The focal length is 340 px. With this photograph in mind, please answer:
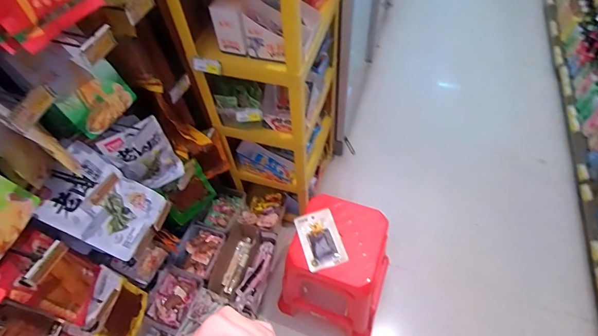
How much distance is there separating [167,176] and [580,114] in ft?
6.888

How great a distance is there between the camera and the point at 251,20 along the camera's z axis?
2.889 ft

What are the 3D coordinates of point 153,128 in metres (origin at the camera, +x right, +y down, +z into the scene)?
(-0.378, -0.102, 0.874)

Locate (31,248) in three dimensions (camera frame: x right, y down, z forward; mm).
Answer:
(-602, 181, 761)

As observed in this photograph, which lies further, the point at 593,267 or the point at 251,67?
the point at 593,267

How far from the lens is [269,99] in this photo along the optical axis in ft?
3.977

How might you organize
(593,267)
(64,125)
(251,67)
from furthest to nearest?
(593,267) > (251,67) > (64,125)

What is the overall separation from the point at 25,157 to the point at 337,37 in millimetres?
1058

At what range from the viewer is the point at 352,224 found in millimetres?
1132

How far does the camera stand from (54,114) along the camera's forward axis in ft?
2.479

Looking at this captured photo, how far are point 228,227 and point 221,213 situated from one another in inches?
3.14

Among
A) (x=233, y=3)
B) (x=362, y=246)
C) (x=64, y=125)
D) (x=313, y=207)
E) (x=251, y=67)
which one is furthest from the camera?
(x=313, y=207)

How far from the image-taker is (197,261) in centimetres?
137.9

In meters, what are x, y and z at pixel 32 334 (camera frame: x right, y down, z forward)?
(-0.624, 0.390, 0.789)

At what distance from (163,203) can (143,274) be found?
0.266m

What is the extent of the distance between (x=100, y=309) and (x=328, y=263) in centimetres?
63.8

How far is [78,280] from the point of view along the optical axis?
2.845 ft

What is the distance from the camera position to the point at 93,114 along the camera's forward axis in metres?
0.832

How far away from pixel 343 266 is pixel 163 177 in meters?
0.647

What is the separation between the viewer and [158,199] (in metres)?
1.007

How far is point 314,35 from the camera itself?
0.972m

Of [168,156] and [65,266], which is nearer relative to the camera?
[65,266]

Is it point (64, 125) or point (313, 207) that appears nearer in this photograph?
point (64, 125)
